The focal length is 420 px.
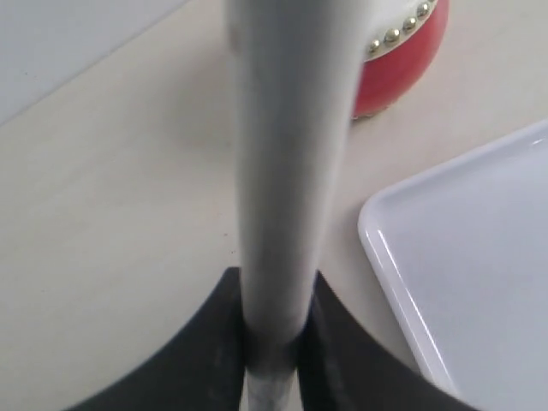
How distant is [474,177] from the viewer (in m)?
0.324

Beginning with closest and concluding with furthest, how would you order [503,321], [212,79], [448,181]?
[503,321] < [448,181] < [212,79]

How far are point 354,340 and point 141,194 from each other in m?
0.337

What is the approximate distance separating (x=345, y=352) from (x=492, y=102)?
321mm

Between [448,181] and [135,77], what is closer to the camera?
[448,181]

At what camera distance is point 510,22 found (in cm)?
34.8

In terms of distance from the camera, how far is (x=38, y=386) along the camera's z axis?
0.365 m

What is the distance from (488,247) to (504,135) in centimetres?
8.9

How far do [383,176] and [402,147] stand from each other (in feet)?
0.094

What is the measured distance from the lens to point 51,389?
362mm

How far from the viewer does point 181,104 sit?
1.319 feet

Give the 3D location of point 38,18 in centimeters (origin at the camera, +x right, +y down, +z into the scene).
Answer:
(-20.2, -14.5, 36.7)

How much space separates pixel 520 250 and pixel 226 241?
0.223 metres

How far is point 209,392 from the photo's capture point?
0.063m

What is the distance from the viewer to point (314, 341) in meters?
0.084

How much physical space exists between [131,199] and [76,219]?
5.7cm

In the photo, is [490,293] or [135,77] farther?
[135,77]

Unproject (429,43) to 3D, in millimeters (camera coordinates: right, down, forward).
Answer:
(105, -96, 285)

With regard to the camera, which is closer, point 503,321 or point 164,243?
point 503,321

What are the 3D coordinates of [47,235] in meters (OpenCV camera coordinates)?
(-0.212, 0.047, 0.401)

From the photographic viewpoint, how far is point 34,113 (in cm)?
44.0

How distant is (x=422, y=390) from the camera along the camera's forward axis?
0.065 m

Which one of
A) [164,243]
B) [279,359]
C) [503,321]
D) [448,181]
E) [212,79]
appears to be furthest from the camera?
[212,79]
